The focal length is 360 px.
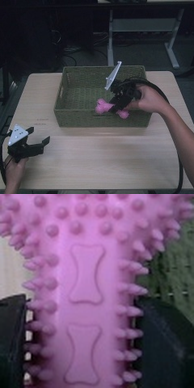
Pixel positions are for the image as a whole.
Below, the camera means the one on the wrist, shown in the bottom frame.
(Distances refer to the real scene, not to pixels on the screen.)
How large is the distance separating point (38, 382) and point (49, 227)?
0.036m

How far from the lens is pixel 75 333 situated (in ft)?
0.264

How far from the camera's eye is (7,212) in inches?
3.30

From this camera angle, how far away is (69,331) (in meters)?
0.081

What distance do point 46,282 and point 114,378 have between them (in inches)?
1.05

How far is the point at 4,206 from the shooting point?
84mm

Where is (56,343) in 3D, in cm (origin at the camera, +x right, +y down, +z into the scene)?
(-1.0, 1.2, 8.1)

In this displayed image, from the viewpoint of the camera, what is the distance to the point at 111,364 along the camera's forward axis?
3.19 inches

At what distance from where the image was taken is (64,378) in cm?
7.9

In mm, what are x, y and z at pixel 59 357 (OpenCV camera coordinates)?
(-9, 15, 80)

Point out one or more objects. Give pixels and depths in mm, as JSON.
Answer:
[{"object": "pink spiky bone toy", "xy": [90, 338], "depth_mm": 81}]

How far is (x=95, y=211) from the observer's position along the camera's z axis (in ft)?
0.275

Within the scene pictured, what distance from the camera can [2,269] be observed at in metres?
0.259
